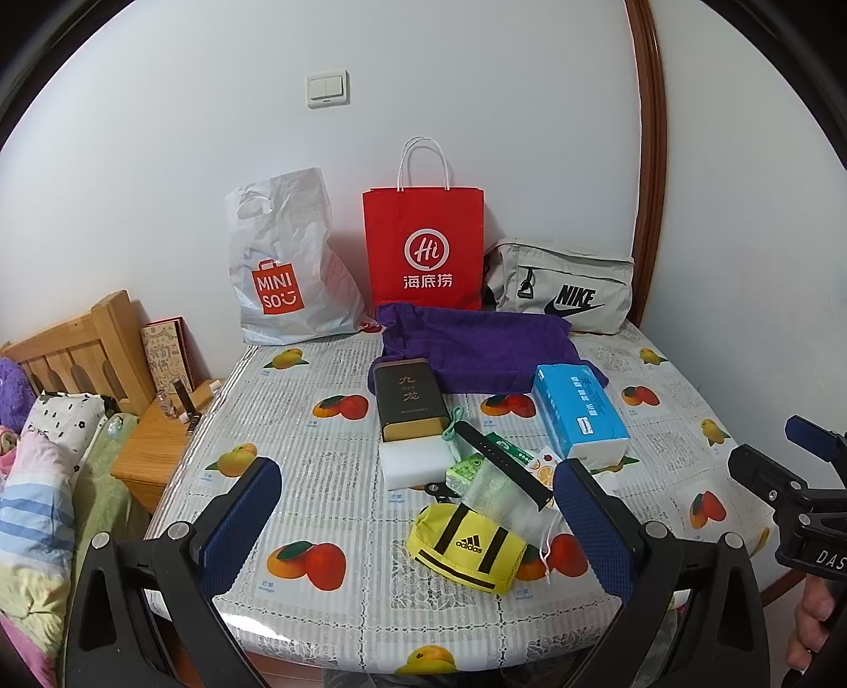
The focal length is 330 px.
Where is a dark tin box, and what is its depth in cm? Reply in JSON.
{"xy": [408, 405], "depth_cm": 37.9}
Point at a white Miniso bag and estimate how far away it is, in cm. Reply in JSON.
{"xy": [282, 264], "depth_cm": 49.5}
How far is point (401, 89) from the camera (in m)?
0.50
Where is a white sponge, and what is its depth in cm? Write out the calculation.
Position in the image: (410, 463)
Edges: (381, 467), (458, 456)
Span in pixels = √((458 − 381)² + (467 − 456)²) = 78 px
Actual span ≈ 8.8 cm
Depth = focal length × actual span ÷ span in pixels = 330 × 8.8 ÷ 78 = 37.2 cm
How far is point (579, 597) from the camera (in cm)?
22.7
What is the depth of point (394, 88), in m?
0.49
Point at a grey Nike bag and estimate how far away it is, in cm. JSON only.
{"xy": [564, 291], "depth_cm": 60.9}
